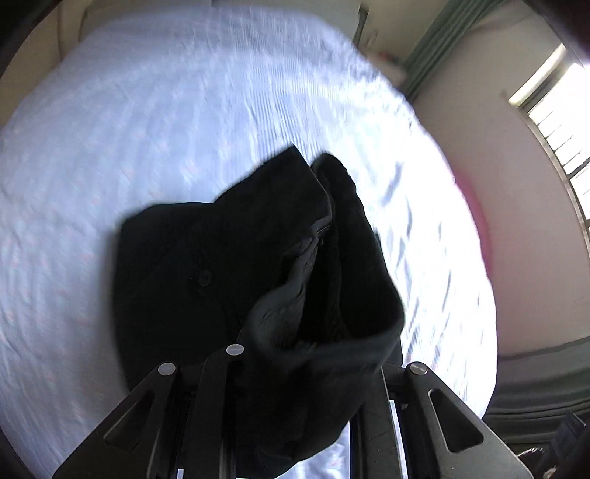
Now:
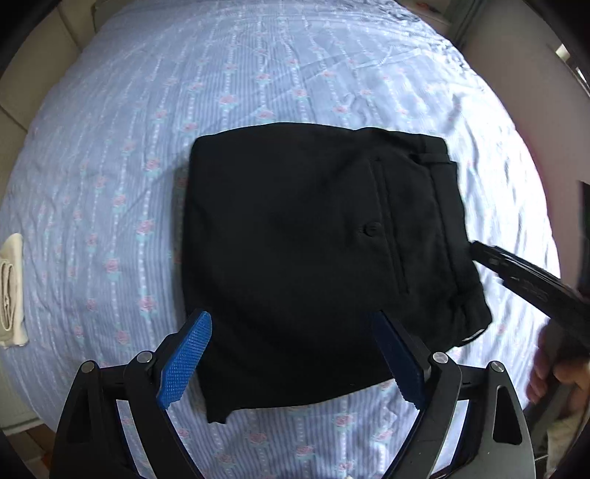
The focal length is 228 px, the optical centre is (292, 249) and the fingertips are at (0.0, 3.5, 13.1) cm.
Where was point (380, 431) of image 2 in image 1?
[331, 459]
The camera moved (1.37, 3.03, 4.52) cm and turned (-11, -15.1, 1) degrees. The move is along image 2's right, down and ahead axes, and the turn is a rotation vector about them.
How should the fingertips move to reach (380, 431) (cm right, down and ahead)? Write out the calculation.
Match in image 1: (331, 459)
Lens distortion: too large to triangulate
Depth ≈ 18.6 cm
Right of the camera ≈ 10.1 cm
Down from the camera ≈ 21.0 cm
Offset = (right, down, depth) − fingertips = (10.1, 21.0, 18.6) − (0.0, 3.5, 13.1) = (10.1, 17.5, 5.5) cm
Between the fingers? no
